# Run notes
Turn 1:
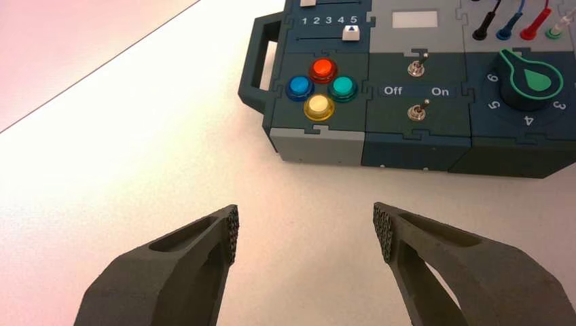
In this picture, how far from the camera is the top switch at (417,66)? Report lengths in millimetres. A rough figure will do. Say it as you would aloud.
three hundred seventeen millimetres

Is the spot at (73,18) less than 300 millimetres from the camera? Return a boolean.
false

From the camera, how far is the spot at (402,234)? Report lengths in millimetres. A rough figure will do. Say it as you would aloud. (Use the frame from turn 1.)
one hundred sixteen millimetres

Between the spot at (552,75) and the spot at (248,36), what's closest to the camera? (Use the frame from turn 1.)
the spot at (552,75)

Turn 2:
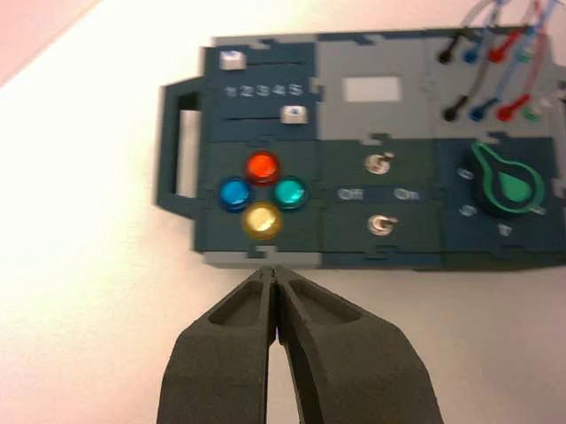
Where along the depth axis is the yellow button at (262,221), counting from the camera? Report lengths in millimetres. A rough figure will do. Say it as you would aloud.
three hundred twenty-three millimetres

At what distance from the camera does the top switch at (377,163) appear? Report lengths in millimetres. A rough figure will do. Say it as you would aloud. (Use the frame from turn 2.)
three hundred forty-four millimetres

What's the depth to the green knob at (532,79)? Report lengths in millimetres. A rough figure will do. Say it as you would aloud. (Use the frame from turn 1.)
two hundred sixty-nine millimetres

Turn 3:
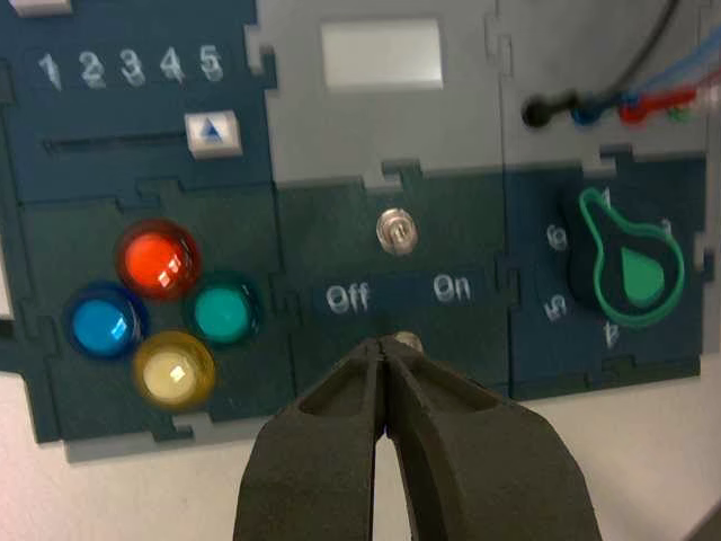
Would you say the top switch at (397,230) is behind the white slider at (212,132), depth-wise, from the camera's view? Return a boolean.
true

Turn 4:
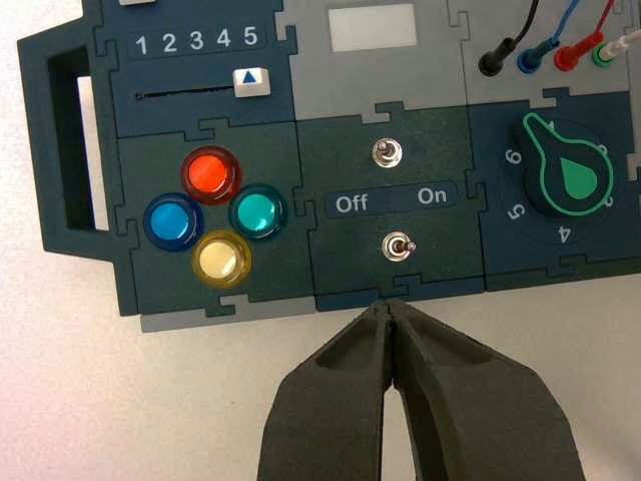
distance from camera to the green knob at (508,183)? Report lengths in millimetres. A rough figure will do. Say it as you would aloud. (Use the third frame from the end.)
three hundred nineteen millimetres

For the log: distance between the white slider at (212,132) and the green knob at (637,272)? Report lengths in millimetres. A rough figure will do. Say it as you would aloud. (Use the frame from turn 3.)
one hundred eighty-three millimetres

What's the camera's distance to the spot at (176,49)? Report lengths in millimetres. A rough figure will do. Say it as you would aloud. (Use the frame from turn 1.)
five hundred nine millimetres

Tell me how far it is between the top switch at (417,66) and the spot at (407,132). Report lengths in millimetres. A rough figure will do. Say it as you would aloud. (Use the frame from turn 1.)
eighty-one millimetres

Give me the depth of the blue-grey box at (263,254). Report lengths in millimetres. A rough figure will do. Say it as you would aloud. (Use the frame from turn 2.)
three hundred twenty-six millimetres

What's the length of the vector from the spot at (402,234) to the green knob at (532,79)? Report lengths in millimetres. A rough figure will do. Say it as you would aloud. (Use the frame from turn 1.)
two hundred sixty millimetres

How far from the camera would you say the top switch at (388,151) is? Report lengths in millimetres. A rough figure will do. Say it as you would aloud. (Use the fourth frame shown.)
two hundred forty-eight millimetres

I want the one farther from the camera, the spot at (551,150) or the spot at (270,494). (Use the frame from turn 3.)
the spot at (551,150)

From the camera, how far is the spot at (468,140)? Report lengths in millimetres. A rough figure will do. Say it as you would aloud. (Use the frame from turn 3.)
two hundred twelve millimetres

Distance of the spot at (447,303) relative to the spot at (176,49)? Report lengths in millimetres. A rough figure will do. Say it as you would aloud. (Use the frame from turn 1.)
five hundred thirty-eight millimetres

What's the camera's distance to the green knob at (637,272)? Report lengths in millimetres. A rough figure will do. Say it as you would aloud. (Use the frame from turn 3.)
two hundred nine millimetres

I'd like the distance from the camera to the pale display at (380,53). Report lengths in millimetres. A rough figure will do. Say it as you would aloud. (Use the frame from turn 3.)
two hundred one millimetres

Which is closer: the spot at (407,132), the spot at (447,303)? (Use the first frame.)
the spot at (447,303)

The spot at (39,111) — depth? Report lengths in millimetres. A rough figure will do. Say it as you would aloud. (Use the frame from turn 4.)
two hundred fifty-two millimetres

